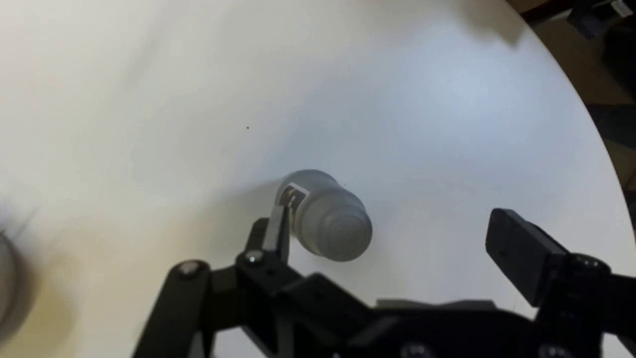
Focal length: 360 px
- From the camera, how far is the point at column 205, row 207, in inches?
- Maybe 8.8 in.
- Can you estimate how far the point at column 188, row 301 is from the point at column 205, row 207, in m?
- About 0.135 m apart.
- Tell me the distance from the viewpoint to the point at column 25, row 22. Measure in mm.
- Somewhere near 185 mm.
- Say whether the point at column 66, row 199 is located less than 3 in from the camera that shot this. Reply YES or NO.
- NO.
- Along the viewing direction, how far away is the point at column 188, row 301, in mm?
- 94 mm from the camera.
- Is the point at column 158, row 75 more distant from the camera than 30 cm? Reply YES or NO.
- NO.
